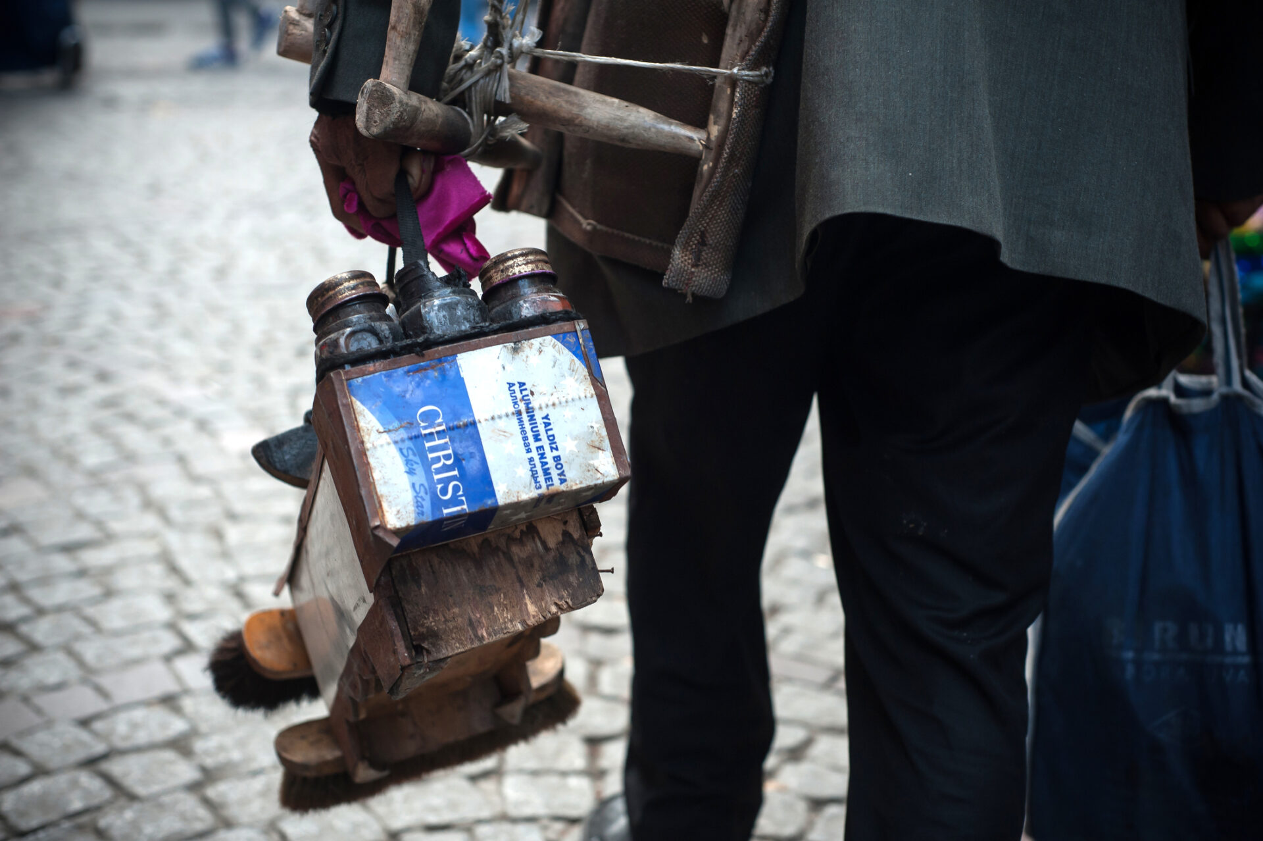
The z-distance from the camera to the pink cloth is 131 centimeters.
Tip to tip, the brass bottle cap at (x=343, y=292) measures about 5 centimeters.
